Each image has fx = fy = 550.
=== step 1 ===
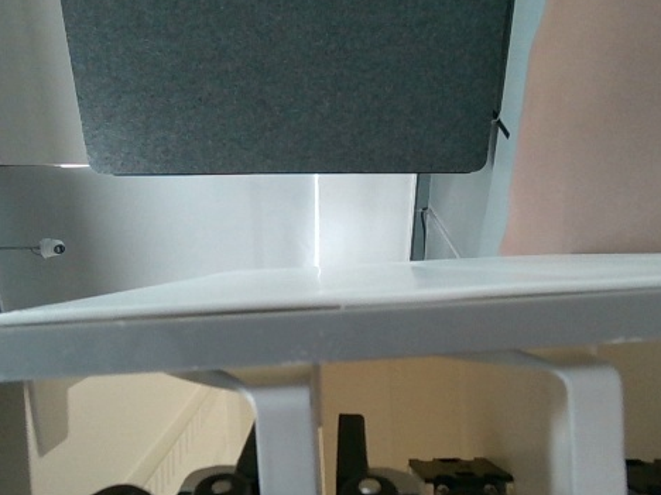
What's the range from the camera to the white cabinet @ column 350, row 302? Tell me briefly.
It's roughly 10.8 centimeters from the lens.

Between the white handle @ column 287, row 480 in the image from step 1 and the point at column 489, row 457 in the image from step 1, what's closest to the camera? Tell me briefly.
Should be the white handle @ column 287, row 480 in the image from step 1.

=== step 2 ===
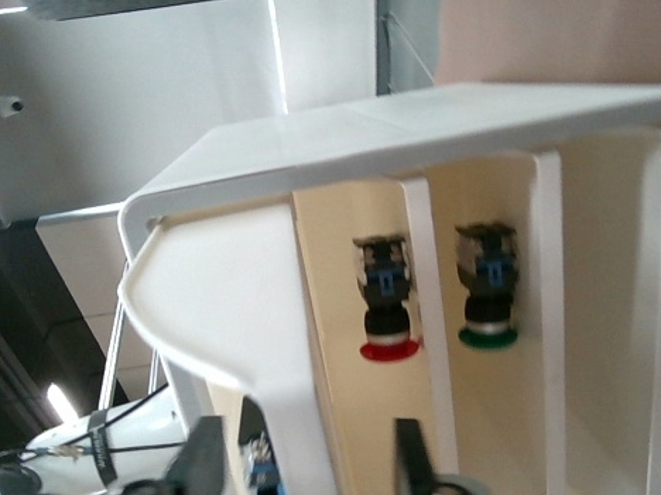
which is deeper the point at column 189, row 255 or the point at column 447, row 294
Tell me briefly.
The point at column 447, row 294 is the farther one.

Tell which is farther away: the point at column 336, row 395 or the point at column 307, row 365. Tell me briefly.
It's the point at column 336, row 395.

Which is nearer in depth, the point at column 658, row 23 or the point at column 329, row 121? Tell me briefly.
The point at column 658, row 23, it seems.

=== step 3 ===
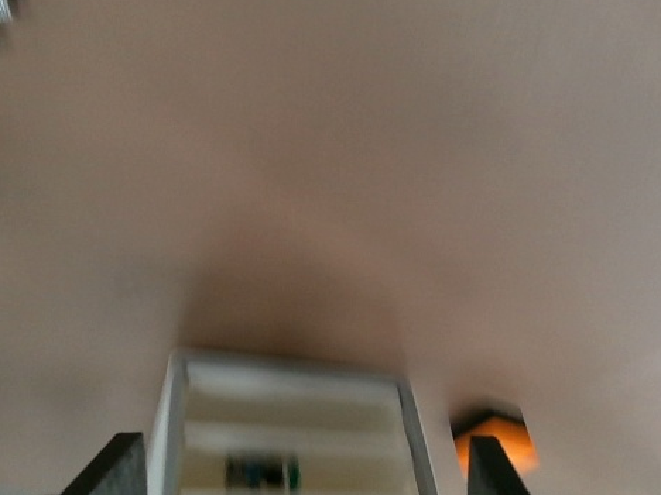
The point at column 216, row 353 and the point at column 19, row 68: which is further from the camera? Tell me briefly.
The point at column 216, row 353 is farther.

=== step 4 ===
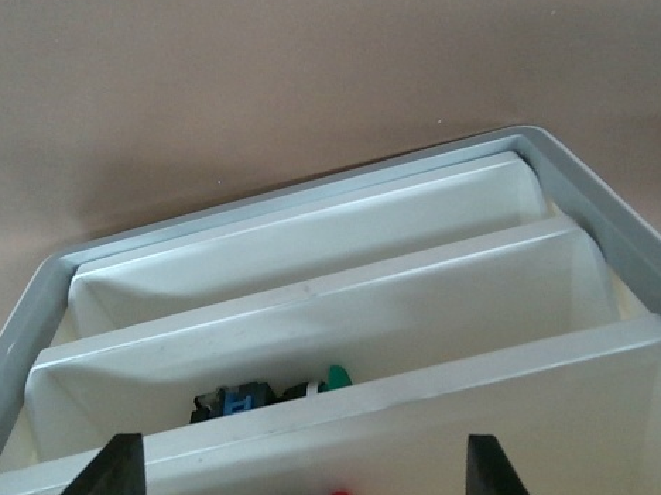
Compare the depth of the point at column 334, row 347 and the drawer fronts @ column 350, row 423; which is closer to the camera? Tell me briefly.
The drawer fronts @ column 350, row 423 sits closer.

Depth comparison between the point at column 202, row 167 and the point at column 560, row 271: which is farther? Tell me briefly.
The farther one is the point at column 202, row 167.

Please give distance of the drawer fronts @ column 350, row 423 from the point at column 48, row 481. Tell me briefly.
Somewhere around 10.6 centimeters.

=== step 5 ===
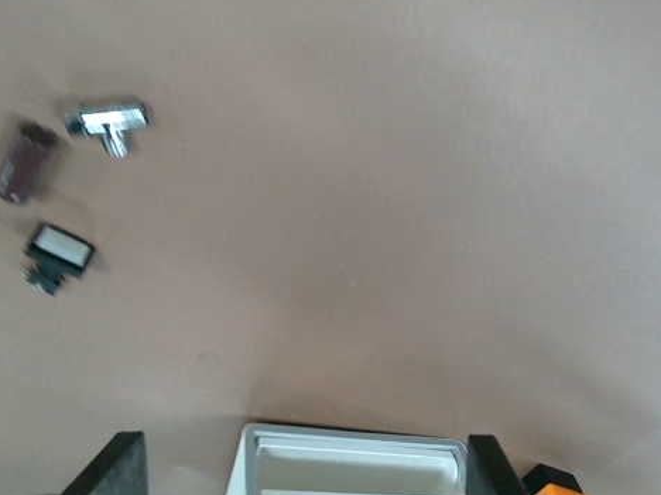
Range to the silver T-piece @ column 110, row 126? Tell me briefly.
Around 42.0 centimeters.

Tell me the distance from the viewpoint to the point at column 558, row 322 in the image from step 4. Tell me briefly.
Maybe 25.2 centimeters.

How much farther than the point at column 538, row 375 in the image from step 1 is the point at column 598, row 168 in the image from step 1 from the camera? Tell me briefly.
By about 27.8 centimeters.

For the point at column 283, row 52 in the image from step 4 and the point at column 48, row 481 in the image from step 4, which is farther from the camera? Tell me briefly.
The farther one is the point at column 283, row 52 in the image from step 4.

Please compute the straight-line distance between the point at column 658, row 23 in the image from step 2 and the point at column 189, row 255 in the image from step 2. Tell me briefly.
Straight line: 28.9 centimeters.

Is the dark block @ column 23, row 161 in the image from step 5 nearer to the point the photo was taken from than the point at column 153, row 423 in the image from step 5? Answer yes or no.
Yes.

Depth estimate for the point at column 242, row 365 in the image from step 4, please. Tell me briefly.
About 26.1 centimeters.

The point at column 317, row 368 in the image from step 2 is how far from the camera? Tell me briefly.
Approximately 14.6 centimeters.

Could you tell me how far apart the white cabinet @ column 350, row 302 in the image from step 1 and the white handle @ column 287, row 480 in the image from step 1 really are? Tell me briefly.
Straight line: 3.8 centimeters.

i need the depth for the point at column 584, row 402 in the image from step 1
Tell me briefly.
Roughly 11.5 centimeters from the viewpoint.

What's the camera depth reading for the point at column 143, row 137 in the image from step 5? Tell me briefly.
Estimated at 44.5 centimeters.

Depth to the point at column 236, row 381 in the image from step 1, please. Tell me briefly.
About 11.3 centimeters.

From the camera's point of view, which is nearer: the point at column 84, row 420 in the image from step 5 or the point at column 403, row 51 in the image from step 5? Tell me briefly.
The point at column 403, row 51 in the image from step 5 is closer.

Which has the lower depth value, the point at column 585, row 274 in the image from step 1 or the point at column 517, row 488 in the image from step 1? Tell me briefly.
I'd say the point at column 585, row 274 in the image from step 1.

